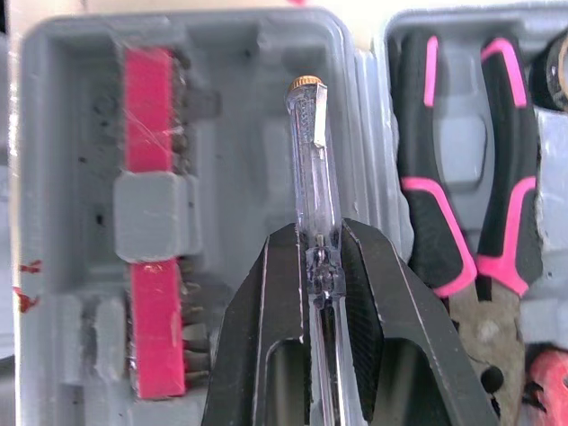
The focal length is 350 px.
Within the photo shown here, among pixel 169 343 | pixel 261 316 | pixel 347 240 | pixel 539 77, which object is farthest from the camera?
pixel 539 77

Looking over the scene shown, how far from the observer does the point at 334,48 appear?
4.99 inches

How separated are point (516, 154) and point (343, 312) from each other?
0.096m

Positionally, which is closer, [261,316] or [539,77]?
[261,316]

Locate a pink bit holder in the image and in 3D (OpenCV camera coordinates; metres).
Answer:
(145, 122), at (-0.048, -0.031, 0.122)

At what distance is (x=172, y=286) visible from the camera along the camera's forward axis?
0.118m

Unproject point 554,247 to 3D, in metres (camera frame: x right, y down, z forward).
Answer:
(0.105, 0.013, 0.135)

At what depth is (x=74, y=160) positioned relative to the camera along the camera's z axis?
128 millimetres

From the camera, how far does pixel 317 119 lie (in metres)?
0.103

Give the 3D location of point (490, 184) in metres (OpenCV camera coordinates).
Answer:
(0.079, -0.011, 0.134)

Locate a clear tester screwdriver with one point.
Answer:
(308, 149)

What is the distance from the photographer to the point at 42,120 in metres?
0.120

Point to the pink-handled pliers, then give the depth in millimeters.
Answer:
[446, 203], 126 millimeters

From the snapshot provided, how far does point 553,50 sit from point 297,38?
10.1 centimetres

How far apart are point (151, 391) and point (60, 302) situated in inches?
1.69

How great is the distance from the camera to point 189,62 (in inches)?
5.09

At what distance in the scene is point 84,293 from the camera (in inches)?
4.77

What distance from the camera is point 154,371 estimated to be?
117 millimetres

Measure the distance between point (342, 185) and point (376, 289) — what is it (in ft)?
0.215
